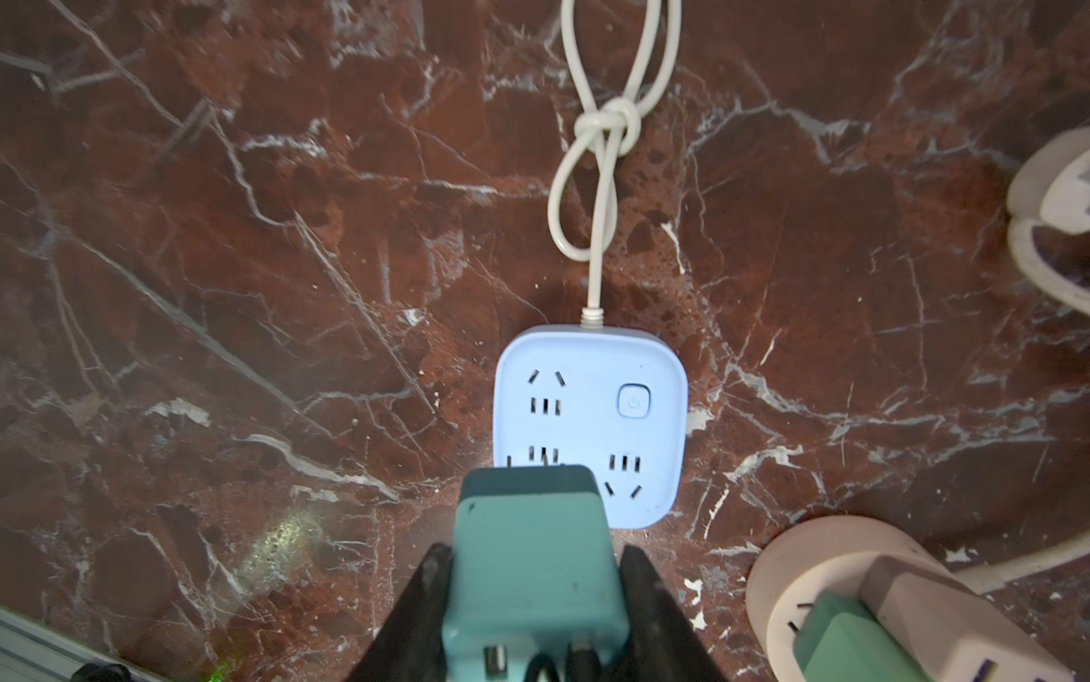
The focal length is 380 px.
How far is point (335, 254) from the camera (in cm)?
23.5
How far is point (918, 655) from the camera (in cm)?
15.7
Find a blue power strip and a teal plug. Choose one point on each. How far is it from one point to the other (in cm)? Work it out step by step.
Blue power strip: pixel (589, 414), depth ≈ 19.6 cm
Teal plug: pixel (534, 567), depth ≈ 8.9 cm
Gap in the image plane ≈ 3.3 cm
Depth gap = 19.6 - 8.9 = 10.7 cm
Total distance = √(gap in the image plane² + depth gap²) = √(3.3² + 10.7²) = 11.2 cm
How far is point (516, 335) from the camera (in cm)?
22.6
